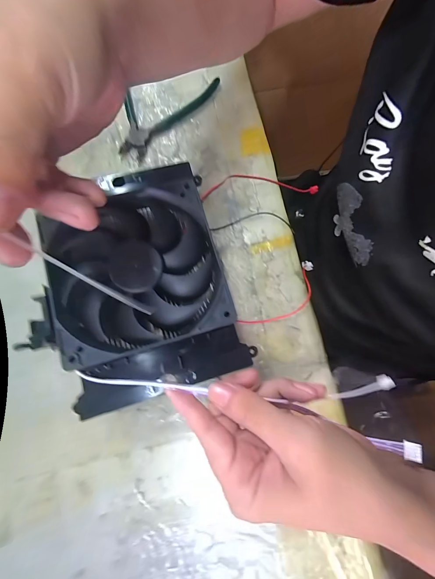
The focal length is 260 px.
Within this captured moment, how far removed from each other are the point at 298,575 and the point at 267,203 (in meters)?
0.347

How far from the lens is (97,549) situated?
0.222m

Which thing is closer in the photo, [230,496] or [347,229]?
[230,496]

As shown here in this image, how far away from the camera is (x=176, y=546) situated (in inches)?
8.81

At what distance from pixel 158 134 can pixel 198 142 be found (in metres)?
0.049

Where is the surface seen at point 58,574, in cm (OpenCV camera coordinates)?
(-13.4, 24.1, 21.9)

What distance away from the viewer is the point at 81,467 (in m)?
0.236

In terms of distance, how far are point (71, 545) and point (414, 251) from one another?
14.75 inches

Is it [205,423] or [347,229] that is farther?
[347,229]

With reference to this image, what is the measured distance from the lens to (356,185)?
219 mm

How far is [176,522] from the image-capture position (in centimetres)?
22.8

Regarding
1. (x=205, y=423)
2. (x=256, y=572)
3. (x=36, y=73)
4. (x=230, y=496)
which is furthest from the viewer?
(x=256, y=572)

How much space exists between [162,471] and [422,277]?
0.275 m

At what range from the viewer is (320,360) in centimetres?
25.8

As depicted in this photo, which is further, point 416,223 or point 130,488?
point 130,488

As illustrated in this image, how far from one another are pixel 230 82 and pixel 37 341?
0.359 meters

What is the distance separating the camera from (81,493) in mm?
232

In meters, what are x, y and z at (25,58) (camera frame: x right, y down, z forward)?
(-0.065, -0.078, 0.087)

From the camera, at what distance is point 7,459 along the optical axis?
0.237 m

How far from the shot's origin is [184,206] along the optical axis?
8.14 inches

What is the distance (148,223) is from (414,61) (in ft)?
0.687

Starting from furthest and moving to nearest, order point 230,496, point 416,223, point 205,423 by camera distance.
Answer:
point 416,223 → point 205,423 → point 230,496

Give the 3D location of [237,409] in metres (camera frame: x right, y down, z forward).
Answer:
(0.013, 0.077, 0.166)
